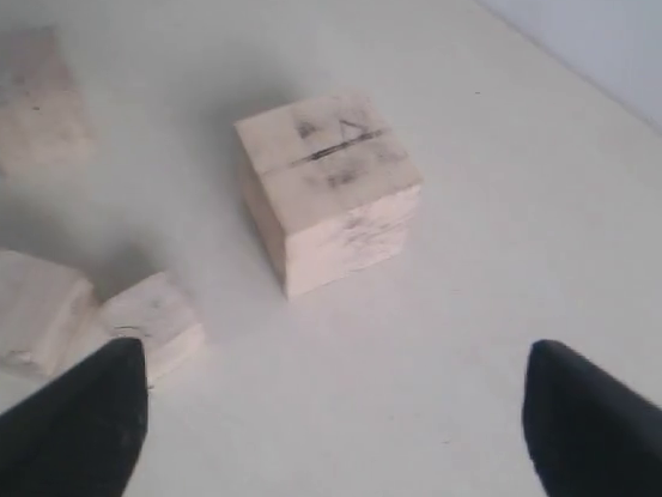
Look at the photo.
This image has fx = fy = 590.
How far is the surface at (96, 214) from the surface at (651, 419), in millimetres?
348 mm
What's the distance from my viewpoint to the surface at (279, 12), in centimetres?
46.6 cm
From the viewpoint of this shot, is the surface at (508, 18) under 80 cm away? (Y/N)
Y
